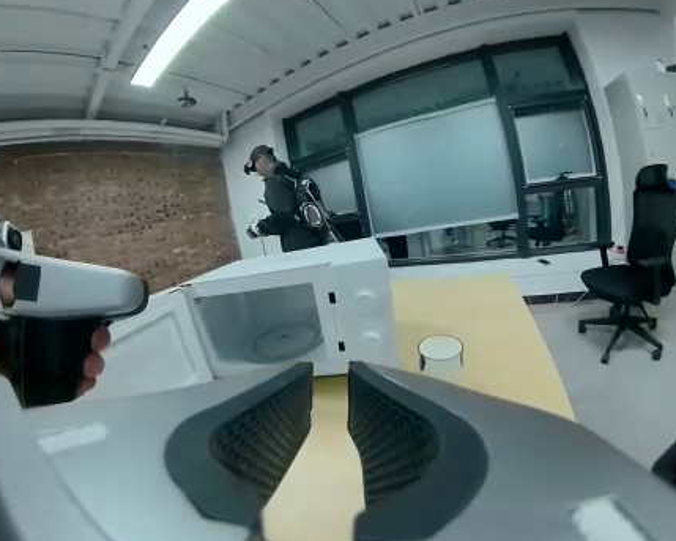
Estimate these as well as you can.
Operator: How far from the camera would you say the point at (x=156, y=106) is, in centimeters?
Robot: About 205.6 cm.
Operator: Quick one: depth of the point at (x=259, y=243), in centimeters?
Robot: About 340.6 cm.
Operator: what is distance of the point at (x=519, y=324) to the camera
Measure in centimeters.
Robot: About 51.4 cm.
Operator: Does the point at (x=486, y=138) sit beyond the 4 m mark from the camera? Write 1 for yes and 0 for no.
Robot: 0
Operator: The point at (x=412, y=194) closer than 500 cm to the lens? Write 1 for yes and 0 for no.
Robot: 1
